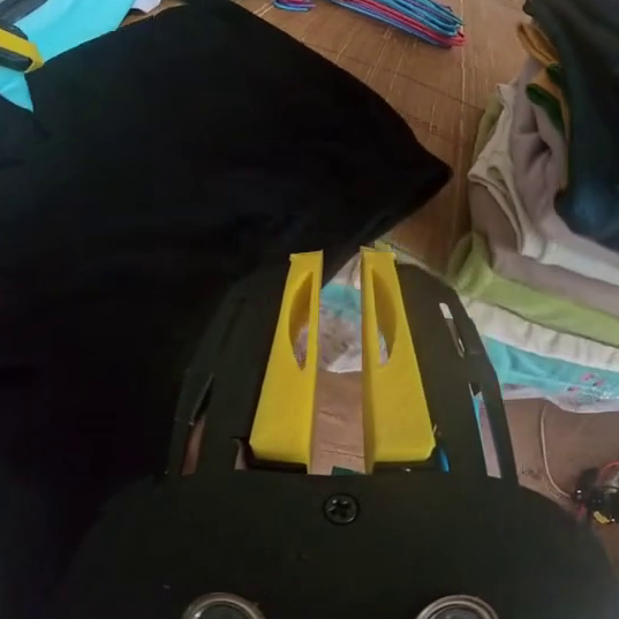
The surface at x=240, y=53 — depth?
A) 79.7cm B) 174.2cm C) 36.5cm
C
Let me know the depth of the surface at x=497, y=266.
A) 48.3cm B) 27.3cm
B
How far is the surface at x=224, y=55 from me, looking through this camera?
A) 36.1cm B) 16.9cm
A
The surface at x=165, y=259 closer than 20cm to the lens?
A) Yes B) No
B
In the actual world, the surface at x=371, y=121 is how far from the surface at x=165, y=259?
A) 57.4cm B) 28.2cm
B
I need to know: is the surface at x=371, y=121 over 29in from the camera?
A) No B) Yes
A
